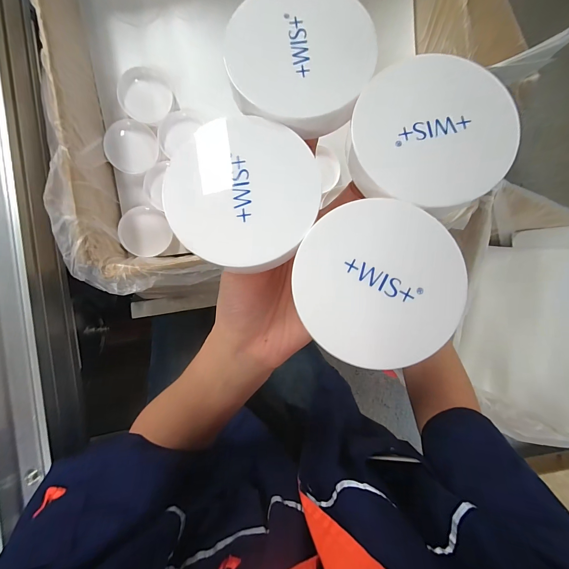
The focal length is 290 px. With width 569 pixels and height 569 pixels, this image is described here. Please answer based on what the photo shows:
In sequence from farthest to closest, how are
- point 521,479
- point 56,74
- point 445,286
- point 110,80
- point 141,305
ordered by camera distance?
point 141,305 > point 110,80 > point 56,74 > point 521,479 > point 445,286

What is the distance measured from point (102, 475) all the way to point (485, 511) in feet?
0.95

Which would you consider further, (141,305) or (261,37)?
(141,305)

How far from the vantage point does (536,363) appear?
74.8 centimetres

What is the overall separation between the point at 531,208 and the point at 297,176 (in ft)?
2.84

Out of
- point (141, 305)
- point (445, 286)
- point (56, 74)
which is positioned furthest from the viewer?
point (141, 305)

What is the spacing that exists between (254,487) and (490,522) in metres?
0.19

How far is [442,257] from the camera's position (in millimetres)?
130

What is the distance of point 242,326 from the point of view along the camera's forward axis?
17.3cm

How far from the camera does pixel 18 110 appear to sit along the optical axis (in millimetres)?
400

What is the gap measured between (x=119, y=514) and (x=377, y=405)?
1.08 meters

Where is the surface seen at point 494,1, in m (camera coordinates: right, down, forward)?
(0.741, -0.997, 1.021)

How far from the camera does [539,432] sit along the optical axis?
626 mm

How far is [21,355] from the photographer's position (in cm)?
35.1

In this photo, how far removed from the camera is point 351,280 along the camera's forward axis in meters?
0.13

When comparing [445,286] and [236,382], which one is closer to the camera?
[445,286]

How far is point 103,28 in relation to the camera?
0.43 metres

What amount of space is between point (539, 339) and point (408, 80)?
90.2cm

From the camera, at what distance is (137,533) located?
0.594 feet

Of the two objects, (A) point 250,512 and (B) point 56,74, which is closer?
(A) point 250,512

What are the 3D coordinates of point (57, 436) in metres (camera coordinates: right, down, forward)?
(-0.285, 0.191, 0.362)

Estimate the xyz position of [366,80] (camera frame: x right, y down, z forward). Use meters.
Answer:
(0.040, -0.101, 0.142)

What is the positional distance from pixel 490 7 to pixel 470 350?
3.982ft
